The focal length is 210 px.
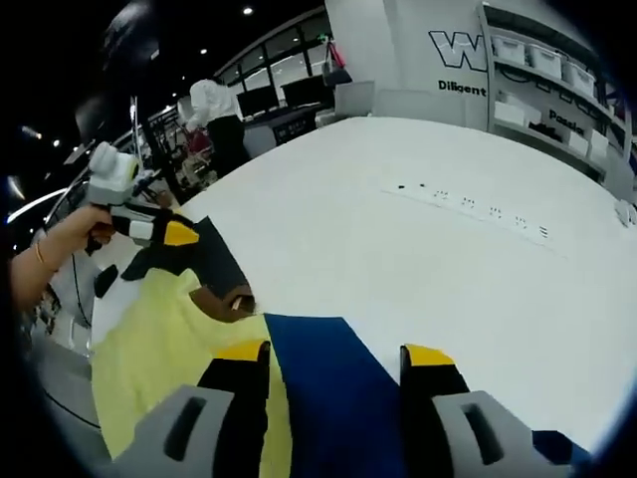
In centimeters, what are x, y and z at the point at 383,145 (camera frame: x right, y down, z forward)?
(12.7, -24.6, 44.5)

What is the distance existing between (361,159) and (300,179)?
5.20 inches

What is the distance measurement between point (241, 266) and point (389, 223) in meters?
0.18

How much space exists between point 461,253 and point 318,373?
17.3cm

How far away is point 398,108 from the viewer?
75.3 cm

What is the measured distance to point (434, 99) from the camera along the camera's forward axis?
0.64 meters

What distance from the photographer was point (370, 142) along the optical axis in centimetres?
47.6

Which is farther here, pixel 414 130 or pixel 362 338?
pixel 414 130

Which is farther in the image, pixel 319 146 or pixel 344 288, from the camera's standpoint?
pixel 319 146

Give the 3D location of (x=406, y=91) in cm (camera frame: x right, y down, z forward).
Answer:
(33.7, -69.8, 68.6)

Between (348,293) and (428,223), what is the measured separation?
0.13 metres

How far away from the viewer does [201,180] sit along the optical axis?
2922mm

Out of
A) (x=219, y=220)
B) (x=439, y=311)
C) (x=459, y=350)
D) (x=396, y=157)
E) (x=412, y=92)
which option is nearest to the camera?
(x=459, y=350)

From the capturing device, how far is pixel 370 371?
0.12m

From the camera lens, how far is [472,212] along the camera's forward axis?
0.22 metres

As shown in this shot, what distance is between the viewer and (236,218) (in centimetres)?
31.7

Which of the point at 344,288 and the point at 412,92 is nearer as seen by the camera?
the point at 344,288

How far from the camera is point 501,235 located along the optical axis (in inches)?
7.38

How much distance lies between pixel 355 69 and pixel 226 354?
2597 mm

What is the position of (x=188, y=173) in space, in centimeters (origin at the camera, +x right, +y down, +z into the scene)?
(-228.9, -122.5, 267.6)

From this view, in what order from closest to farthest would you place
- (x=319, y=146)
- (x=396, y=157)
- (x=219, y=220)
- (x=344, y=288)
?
(x=344, y=288) < (x=219, y=220) < (x=396, y=157) < (x=319, y=146)

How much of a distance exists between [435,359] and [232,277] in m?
0.20

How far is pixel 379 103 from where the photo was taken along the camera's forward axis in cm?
78.7
